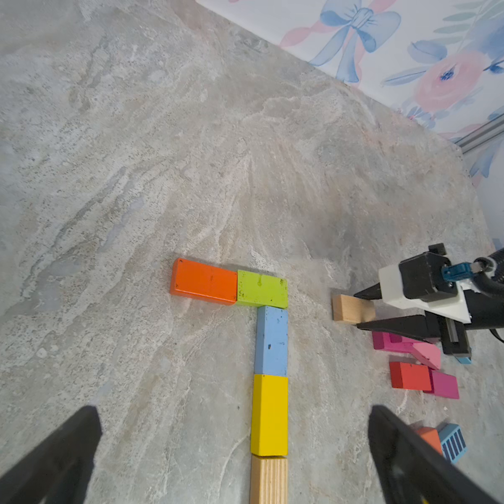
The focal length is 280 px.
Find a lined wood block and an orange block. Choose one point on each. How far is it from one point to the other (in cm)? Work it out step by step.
Lined wood block: at (270, 468), depth ≈ 23.7 cm
Orange block: at (203, 282), depth ≈ 25.6 cm
Difference in the image plane ≈ 15.6 cm
Depth difference = 25.6 - 23.7 = 1.9 cm
Total distance = √(difference in the image plane² + depth difference²) = √(15.6² + 1.9²) = 15.7 cm
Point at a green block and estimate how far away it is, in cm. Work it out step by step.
Position in the image: (261, 289)
Edge pixels: (261, 306), (263, 275)
Apparent size = √((263 - 261)² + (306 - 275)²) = 31 px
Actual size ≈ 3.0 cm
Distance from the camera = focal length × actual size / apparent size = 280 × 3.0 / 31 = 27.1 cm
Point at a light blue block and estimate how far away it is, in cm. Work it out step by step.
Position in the image: (273, 317)
Edge pixels: (256, 340), (287, 341)
Apparent size = √((287 - 256)² + (341 - 340)²) = 31 px
Actual size ≈ 3.1 cm
Distance from the camera = focal length × actual size / apparent size = 280 × 3.1 / 31 = 28.0 cm
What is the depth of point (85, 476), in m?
0.085
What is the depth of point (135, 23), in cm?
32.6
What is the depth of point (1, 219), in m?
0.209
